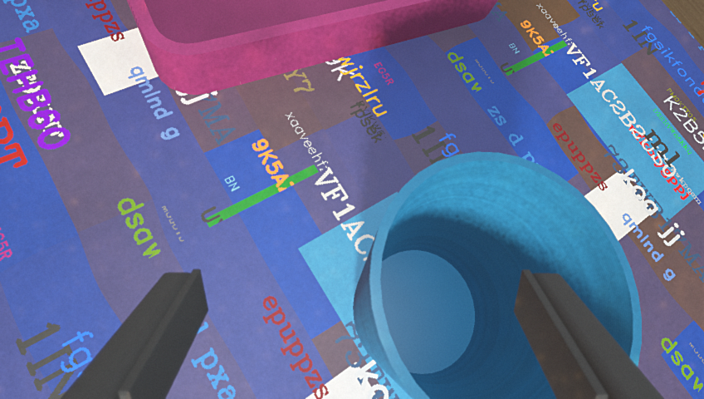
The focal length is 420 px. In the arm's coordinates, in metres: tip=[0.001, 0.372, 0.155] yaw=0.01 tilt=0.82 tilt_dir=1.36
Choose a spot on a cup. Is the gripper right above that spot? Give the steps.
Cup: pixel (476, 273)
Going straight down, the gripper lands at: (306, 319)
Offset right in the image ≈ 0.074 m
Offset up in the image ≈ 0.020 m
Image right, in the arm's axes = (cos(yaw), sin(yaw)) = (cos(0.01), sin(0.01)) = (1.000, 0.010)
Image up, in the arm's axes = (-sin(yaw), cos(yaw)) = (-0.010, 1.000)
Move = offset right · image right + offset up · image up = 0.074 · (1.000, 0.010) + 0.020 · (-0.010, 1.000) = (0.074, 0.021) m
New position = tip + move = (0.001, 0.372) + (0.074, 0.021) = (0.075, 0.393) m
Distance to move = √(0.074² + 0.021²) = 0.077 m
Lined up (within 0.02 m)? 0.077 ≥ 0.02, so no
